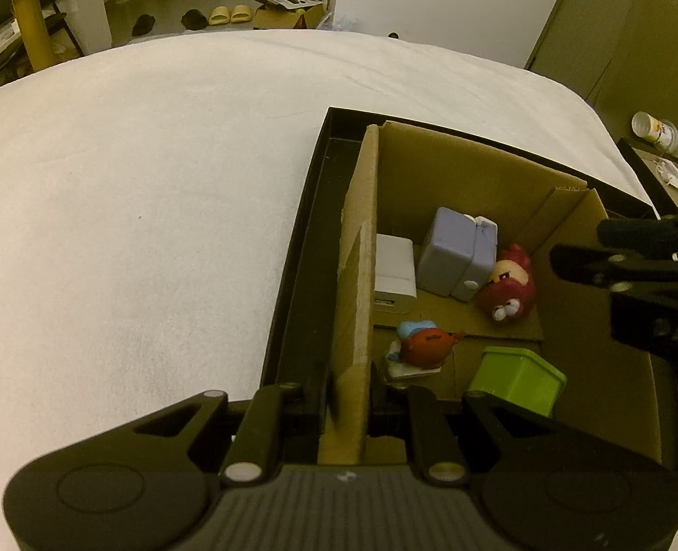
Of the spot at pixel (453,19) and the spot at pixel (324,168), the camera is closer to the spot at pixel (324,168).
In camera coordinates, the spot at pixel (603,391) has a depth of one hundred forty-eight millimetres.
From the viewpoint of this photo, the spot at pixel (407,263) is two hundred seventeen millimetres away.
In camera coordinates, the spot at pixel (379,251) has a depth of two hundred nineteen millimetres.
